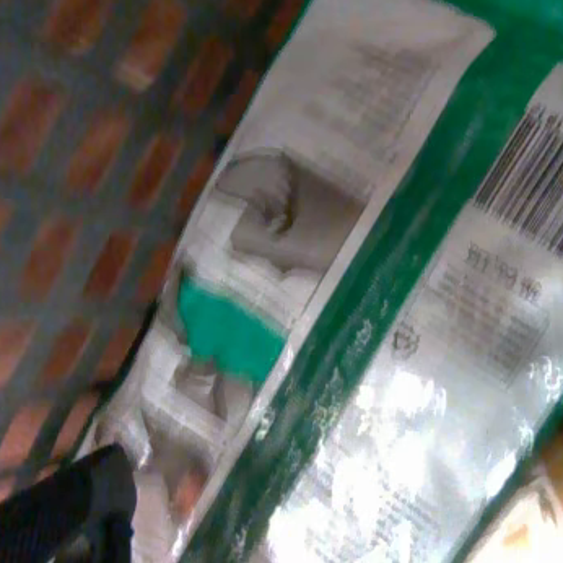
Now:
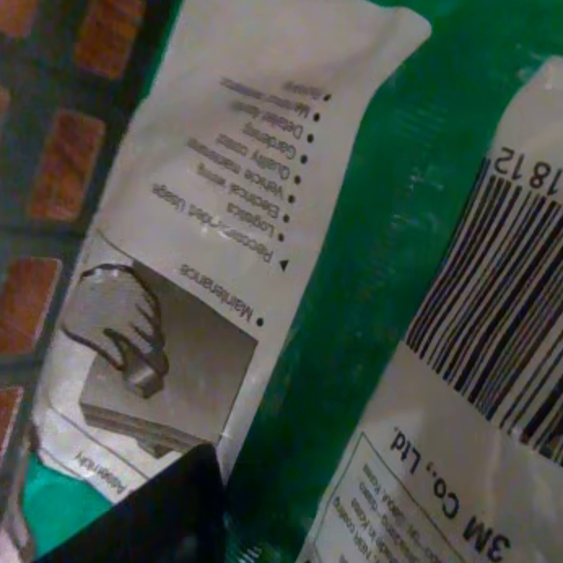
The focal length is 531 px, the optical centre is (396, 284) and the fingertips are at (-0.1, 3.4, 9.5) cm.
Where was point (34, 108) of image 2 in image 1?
[198, 33]
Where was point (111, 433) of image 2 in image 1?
[252, 256]
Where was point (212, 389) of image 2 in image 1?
[329, 231]
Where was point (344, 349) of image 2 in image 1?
[429, 207]
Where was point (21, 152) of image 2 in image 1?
[180, 62]
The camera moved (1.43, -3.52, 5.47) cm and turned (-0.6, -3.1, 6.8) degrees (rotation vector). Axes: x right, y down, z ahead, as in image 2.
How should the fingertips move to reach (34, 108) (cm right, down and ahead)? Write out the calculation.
Same point in image 1: (198, 33)
Lens distortion: small
Without the rotation = (198, 33) rotated by (0.6, 3.1, -6.8) degrees = (201, 54)
Parallax in x = 201 - 34 = 167 px
Pixels from centre = 201 - 396 = -195 px
Depth = (focal length × move right - pixels from centre × move ahead) / parallax = (531 × 1.43 - (-195) × 5.47) / 167 = (759.33 - (-1066.65)) / 167 = 1825.98 / 167 = 10.9 cm
Right of the camera = (x - centre x) × depth / focal length = (34 - 396) × 10.9 / 531 = -7.4 cm
Down from the camera = (y - centre y) × depth / focal length = (108 - 284) × 10.9 / 531 = -3.6 cm
Offset = (right, down, depth) - fingertips = (-7.4, -3.6, 10.9) - (-0.1, 3.4, 9.5) = (-7.3, -7.0, 1.4) cm
Would closing now pinch that exact spot? no
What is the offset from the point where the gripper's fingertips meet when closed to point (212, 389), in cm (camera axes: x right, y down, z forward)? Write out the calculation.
Same point in image 1: (329, 231)
Lens distortion: small
Without the rotation = (329, 231) rotated by (0.6, 3.1, -6.8) degrees = (352, 232)
Parallax in y = 232 - 389 = -157 px
Pixels from centre = 232 - 284 = -52 px
Depth = (focal length × move down - pixels from centre × move ahead) / parallax = (531 × (-3.52) - (-52) × 5.47) / (-157) = (-1869.12 - (-284.44)) / (-157) = -1584.68 / (-157) = 10.1 cm
Right of the camera = (x - centre x) × depth / focal length = (212 - 396) × 10.1 / 531 = -3.5 cm
Down from the camera = (y - centre y) × depth / focal length = (389 - 284) × 10.1 / 531 = 2.0 cm
Offset = (right, down, depth) - fingertips = (-3.5, 2.0, 10.1) - (-0.1, 3.4, 9.5) = (-3.4, -1.4, 0.6) cm
Would closing now pinch that exact spot? maybe
